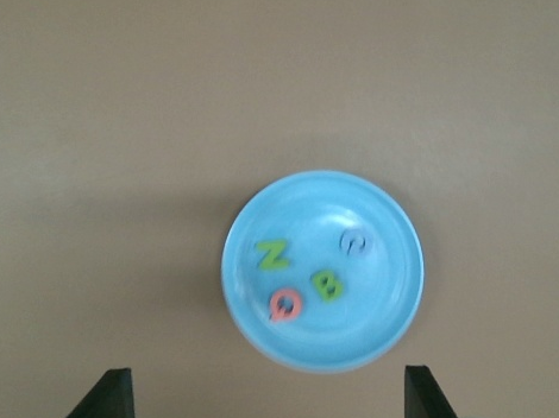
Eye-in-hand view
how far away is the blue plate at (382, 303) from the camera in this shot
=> 18.2 inches.
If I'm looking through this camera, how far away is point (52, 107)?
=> The depth is 20.0 inches.
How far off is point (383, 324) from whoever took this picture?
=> 18.1 inches, roughly.
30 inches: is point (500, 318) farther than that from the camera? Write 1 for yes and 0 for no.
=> 0
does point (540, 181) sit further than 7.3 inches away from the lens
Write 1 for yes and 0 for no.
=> 1
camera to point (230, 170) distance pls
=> 19.1 inches, roughly.
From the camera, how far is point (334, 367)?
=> I'd estimate 18.1 inches.
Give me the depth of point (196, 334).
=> I'd say 19.7 inches.
